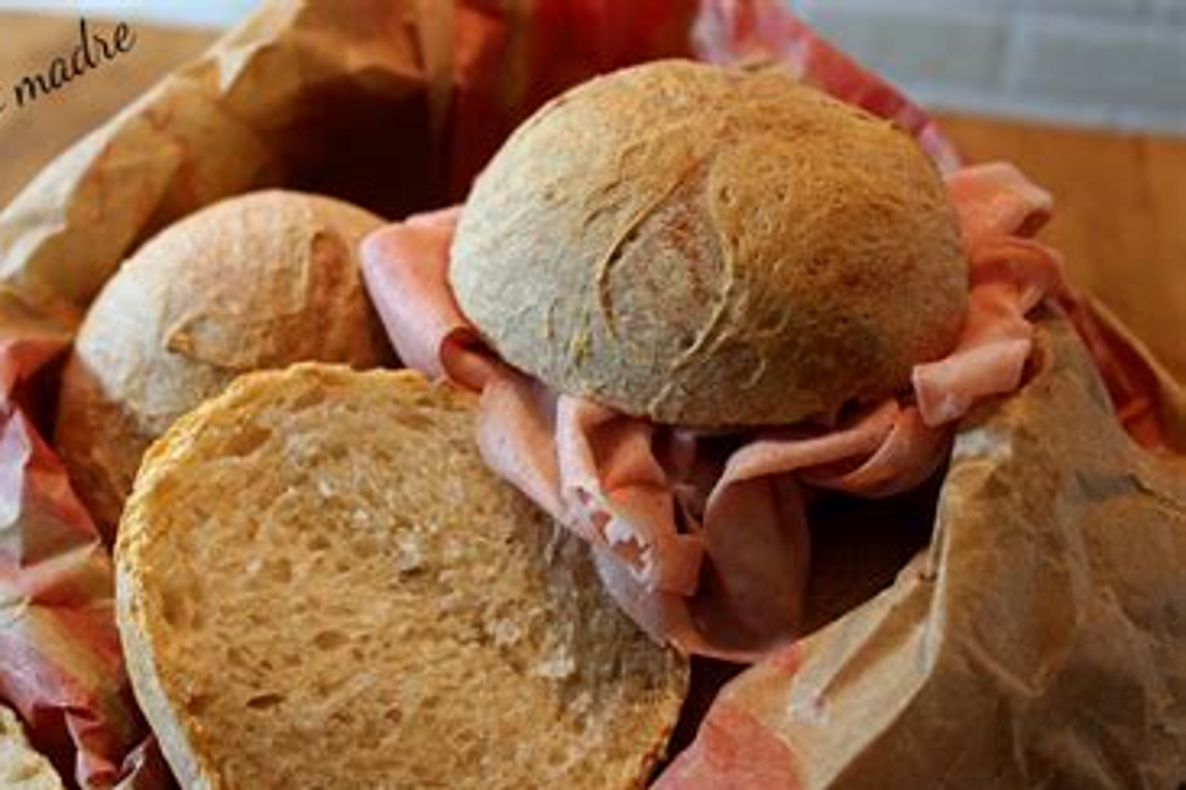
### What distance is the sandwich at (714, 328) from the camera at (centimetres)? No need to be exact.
Approx. 49 cm

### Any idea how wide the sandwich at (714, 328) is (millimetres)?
Approx. 116 mm

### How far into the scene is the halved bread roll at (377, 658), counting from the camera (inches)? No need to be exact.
Approx. 20 in

